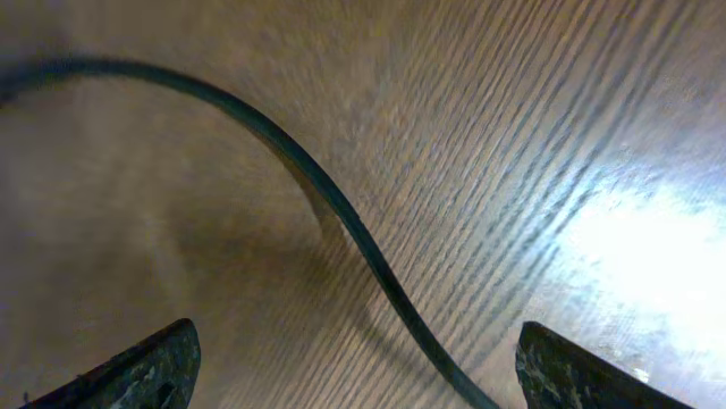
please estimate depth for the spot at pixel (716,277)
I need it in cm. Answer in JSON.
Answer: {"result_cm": 14}
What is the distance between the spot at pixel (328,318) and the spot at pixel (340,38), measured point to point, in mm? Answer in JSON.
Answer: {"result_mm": 103}
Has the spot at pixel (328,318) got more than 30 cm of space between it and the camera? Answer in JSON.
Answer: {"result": false}
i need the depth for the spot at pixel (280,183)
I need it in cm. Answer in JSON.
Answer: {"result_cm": 13}
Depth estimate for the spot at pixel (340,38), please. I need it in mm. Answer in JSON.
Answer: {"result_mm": 131}
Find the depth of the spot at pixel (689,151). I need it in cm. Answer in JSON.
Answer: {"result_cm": 14}
